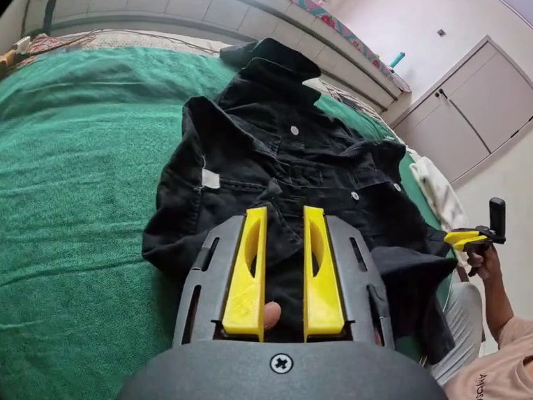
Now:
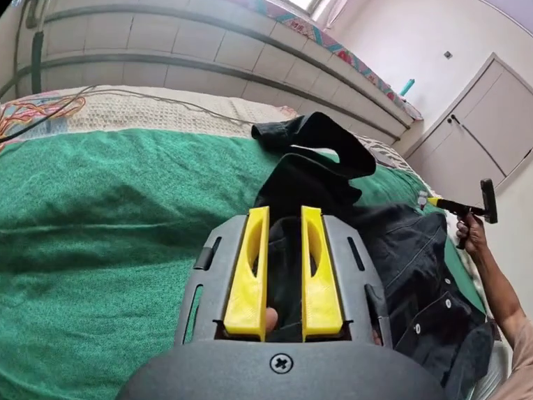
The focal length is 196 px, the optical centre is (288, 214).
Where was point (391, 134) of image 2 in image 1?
[378, 103]
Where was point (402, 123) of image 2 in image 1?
[390, 94]
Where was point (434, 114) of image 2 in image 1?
[422, 88]
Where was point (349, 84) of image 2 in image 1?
[332, 48]
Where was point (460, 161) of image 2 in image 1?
[445, 134]
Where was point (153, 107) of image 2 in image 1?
[146, 39]
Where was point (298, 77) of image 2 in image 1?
[282, 37]
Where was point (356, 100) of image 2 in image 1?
[340, 64]
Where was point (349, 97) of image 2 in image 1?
[333, 60]
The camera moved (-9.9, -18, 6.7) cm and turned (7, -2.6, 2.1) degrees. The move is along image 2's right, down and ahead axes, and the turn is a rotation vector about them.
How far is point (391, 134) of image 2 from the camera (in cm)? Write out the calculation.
Match in image 1: (378, 103)
Lens distortion: too large to triangulate
Estimated depth: about 212.2 cm
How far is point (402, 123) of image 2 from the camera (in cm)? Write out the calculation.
Match in image 1: (390, 94)
Lens distortion: too large to triangulate
Estimated depth: about 200.9 cm
